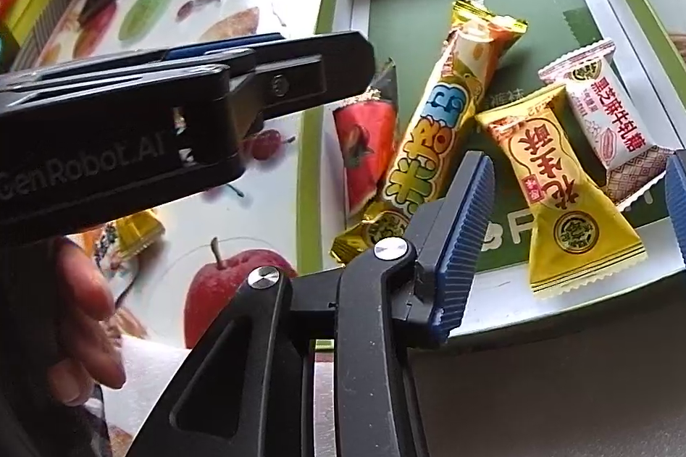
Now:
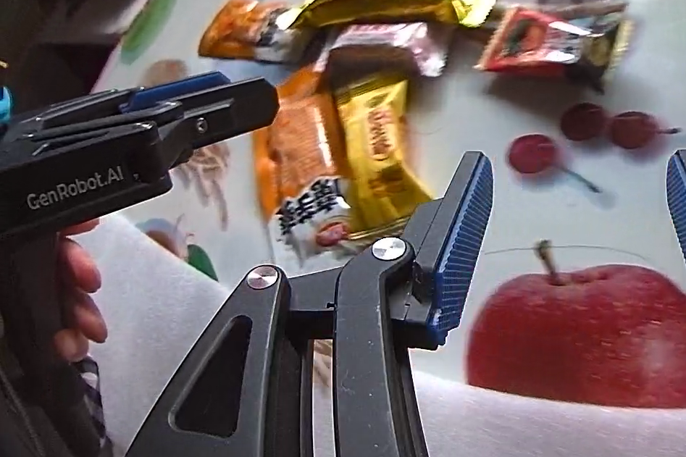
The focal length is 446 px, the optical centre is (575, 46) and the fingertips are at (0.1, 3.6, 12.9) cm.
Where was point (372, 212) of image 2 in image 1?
[129, 239]
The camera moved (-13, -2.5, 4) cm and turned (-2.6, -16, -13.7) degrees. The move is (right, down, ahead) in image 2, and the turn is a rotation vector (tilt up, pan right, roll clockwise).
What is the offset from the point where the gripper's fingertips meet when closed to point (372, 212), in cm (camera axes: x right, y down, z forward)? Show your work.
Match in image 1: (129, 239)
Lens distortion: too large to triangulate
Depth ~ 15.0 cm
Right of the camera ~ -7.8 cm
Down from the camera ~ 6.4 cm
From the fingertips = (right, down, depth) - fingertips = (-7.8, 6.4, 15.0) - (0.1, 3.6, 12.9) = (-7.9, 2.8, 2.1) cm
Between the fingers? no
